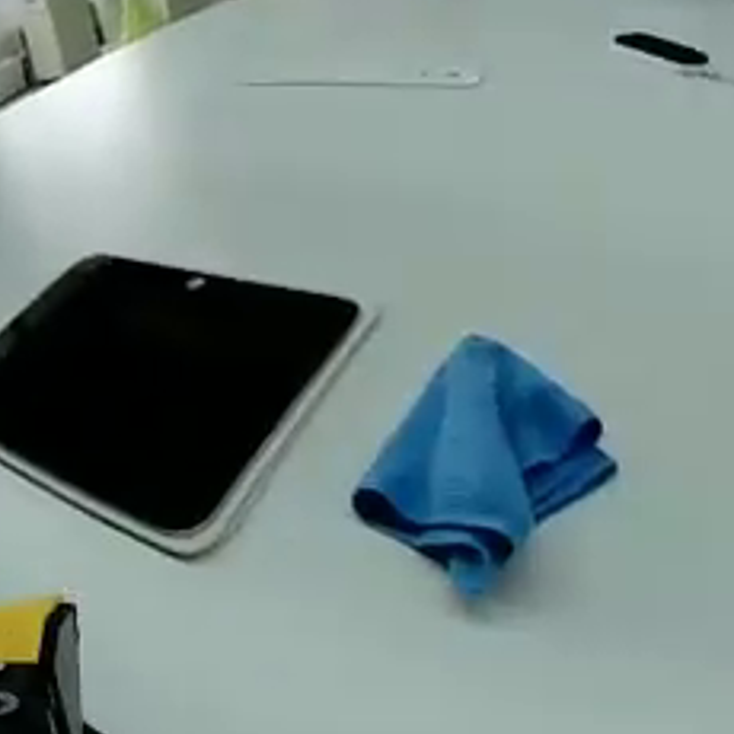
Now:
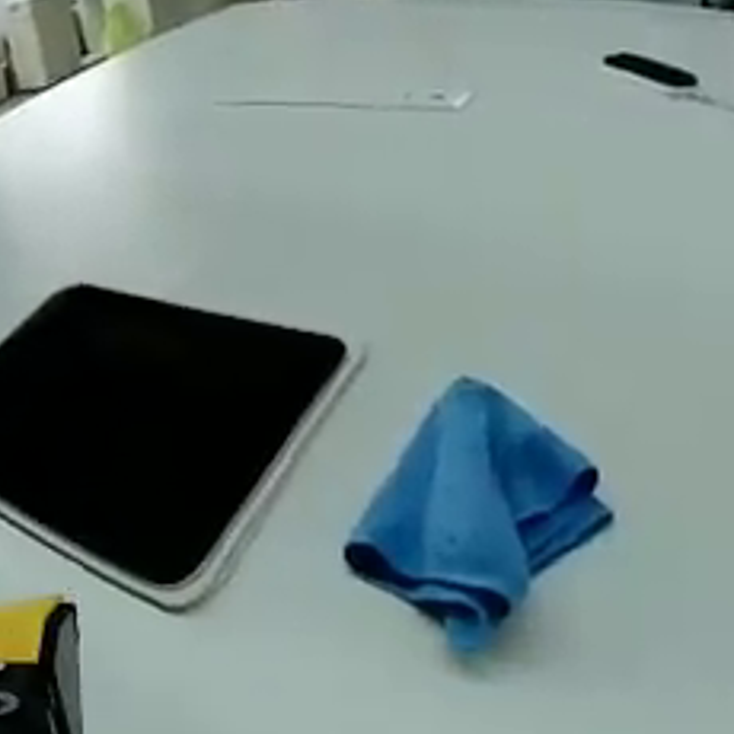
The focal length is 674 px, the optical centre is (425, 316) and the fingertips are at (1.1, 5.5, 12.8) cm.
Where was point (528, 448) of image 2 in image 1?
[535, 401]
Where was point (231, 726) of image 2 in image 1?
[235, 669]
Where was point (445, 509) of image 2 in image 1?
[451, 457]
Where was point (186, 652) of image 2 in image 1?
[194, 599]
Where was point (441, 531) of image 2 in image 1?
[448, 477]
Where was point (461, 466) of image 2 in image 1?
[468, 417]
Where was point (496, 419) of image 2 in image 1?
[504, 374]
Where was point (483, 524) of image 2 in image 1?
[489, 471]
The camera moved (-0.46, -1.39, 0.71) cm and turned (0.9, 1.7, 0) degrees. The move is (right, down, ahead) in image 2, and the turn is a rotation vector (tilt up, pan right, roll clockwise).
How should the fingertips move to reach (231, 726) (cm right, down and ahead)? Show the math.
Match in image 1: (235, 669)
Lens distortion: too large to triangulate
Estimated depth ≈ 18.7 cm
Right of the camera ≈ -6.4 cm
Down from the camera ≈ 13.6 cm
From the fingertips = (right, down, depth) - fingertips = (-6.4, 13.6, 18.7) - (1.1, 5.5, 12.8) = (-7.5, 8.1, 5.9) cm
If I closed now, would that point be between the fingertips? no
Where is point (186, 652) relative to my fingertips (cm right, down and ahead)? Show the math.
Match in image 1: (194, 599)
Lens distortion: too large to triangulate
Estimated depth ≈ 21.0 cm
Right of the camera ≈ -8.6 cm
Down from the camera ≈ 12.1 cm
From the fingertips = (right, down, depth) - fingertips = (-8.6, 12.1, 21.0) - (1.1, 5.5, 12.8) = (-9.7, 6.6, 8.2) cm
If I closed now, would that point be between the fingertips? no
